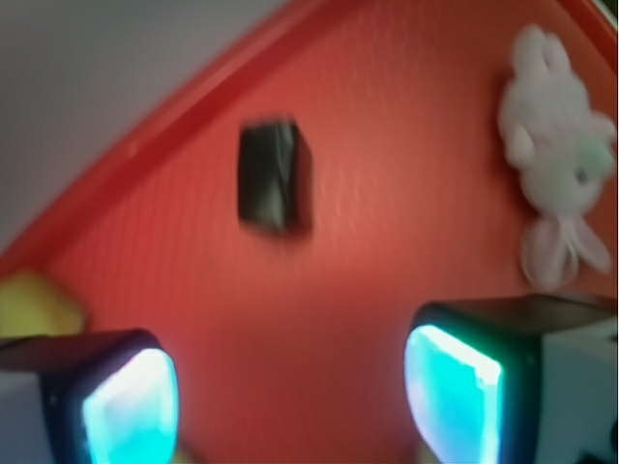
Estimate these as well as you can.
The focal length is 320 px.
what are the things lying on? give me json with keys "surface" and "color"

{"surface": "tray with a raised edge", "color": "red"}

Which one is deeper in the image, the point at (429,67) or the point at (571,126)?

the point at (429,67)

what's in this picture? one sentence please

a blurry view from a gripper with two glowing blue-green fingers, over a red surface with a dark blocky object, a pale bunny-like plush toy and part of something yellow.

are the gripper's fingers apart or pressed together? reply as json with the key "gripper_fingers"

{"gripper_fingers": "apart"}

